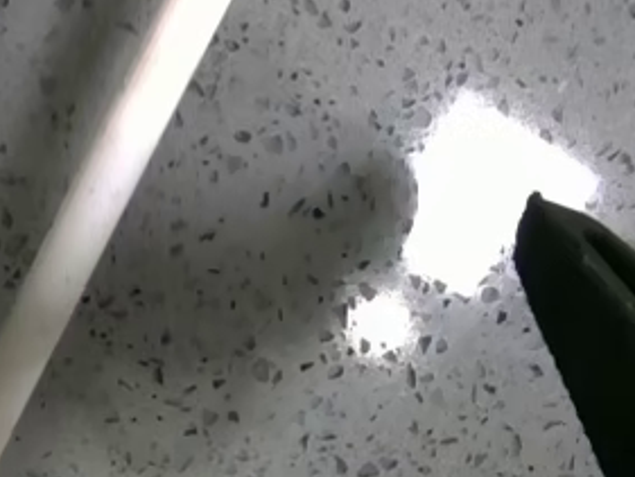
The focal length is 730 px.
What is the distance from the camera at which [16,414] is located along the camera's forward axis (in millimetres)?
114

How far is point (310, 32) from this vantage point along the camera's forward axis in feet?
0.506

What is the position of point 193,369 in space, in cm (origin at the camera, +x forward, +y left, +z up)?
(16.2, 2.8, -3.0)

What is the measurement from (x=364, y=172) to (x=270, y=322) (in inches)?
1.52

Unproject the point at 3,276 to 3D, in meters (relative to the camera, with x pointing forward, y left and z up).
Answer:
(0.149, 0.068, -0.008)

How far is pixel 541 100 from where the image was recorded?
6.56 inches

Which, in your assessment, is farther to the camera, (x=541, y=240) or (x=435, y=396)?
(x=435, y=396)

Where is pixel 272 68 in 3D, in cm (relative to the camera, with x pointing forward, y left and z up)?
(15.4, 1.0, 3.5)

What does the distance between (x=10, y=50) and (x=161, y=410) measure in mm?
85

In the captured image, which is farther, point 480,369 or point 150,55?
point 480,369

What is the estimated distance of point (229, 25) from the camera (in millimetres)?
151

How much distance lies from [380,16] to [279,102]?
0.027 metres

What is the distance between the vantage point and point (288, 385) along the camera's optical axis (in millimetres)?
167

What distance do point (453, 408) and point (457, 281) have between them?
0.030 metres

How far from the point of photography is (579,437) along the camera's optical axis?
18.4 centimetres

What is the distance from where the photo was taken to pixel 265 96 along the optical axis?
0.507 ft

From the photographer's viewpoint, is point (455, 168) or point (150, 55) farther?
point (455, 168)

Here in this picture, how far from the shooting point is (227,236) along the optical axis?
0.158 m

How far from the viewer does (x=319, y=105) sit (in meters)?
0.157

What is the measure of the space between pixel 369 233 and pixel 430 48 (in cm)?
4.1
